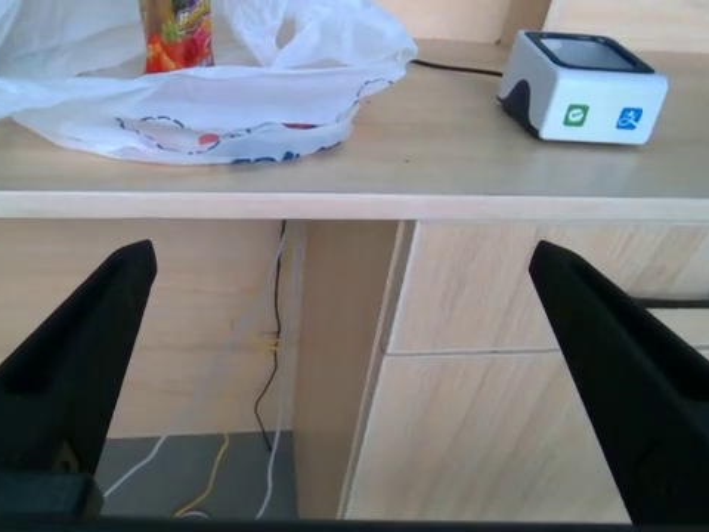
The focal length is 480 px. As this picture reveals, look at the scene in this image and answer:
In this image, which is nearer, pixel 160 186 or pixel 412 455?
pixel 160 186

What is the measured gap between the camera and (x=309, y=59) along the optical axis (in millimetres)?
403

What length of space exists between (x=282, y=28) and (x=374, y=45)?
85 millimetres

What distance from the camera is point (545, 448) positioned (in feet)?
1.816

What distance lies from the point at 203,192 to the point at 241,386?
0.882 meters

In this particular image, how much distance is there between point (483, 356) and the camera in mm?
455

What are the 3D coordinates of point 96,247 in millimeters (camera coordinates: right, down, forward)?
(-472, -33, 837)

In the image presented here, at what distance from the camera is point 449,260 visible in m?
0.372

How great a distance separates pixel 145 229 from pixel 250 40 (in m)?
0.519

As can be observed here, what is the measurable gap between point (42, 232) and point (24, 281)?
126 millimetres

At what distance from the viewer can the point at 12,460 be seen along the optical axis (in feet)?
0.205

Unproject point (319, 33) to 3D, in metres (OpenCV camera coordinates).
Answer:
(-0.030, -0.193, 0.401)

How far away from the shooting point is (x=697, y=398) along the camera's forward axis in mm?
90

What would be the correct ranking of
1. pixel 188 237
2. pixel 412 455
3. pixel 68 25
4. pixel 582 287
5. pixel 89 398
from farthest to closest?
pixel 188 237
pixel 412 455
pixel 68 25
pixel 582 287
pixel 89 398

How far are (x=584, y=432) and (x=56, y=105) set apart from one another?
588 millimetres

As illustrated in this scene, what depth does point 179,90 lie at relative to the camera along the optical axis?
0.308 metres

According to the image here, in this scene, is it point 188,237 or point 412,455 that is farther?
point 188,237

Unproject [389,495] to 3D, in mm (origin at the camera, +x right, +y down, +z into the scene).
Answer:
(39, 266, 554)

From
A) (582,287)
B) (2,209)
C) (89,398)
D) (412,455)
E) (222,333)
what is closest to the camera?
(89,398)

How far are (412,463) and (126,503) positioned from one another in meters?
0.835

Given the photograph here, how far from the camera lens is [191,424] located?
1170mm

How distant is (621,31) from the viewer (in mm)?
697

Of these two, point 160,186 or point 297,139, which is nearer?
point 160,186
